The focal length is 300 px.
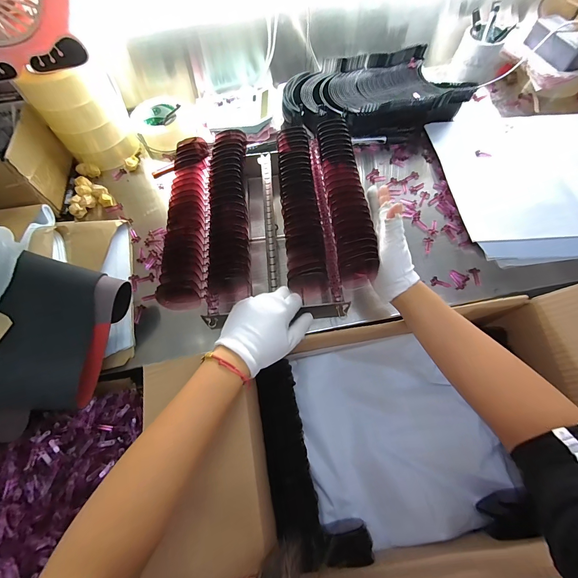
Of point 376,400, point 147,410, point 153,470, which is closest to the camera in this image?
point 153,470

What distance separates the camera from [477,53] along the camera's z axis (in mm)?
631

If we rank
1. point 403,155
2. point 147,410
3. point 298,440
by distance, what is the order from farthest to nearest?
1. point 403,155
2. point 298,440
3. point 147,410

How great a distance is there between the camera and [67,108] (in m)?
0.499

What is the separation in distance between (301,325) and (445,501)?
0.315m

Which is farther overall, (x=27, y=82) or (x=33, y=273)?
(x=27, y=82)

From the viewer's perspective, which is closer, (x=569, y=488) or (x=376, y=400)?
(x=569, y=488)

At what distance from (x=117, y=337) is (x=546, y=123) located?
0.891 metres

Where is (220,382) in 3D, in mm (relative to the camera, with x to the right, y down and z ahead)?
(-73, 98, 319)

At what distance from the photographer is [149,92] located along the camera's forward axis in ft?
2.281

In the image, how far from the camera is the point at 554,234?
0.522 metres

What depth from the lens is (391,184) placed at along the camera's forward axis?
0.570m

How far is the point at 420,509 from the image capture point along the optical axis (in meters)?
0.426

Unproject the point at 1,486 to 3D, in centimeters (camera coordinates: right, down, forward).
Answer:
(-38.8, 26.5, 40.9)

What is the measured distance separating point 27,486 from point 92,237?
0.369 m

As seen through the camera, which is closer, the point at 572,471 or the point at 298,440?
the point at 572,471

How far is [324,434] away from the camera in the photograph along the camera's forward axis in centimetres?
46.9

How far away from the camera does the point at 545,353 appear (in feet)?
1.382

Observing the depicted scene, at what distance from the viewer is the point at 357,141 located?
23.68 inches

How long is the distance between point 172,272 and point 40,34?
41.9 centimetres

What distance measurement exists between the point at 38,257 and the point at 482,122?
869 millimetres

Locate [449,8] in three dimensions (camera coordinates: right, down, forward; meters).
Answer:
(0.378, -0.667, 0.676)

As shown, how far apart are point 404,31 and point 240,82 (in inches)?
16.21
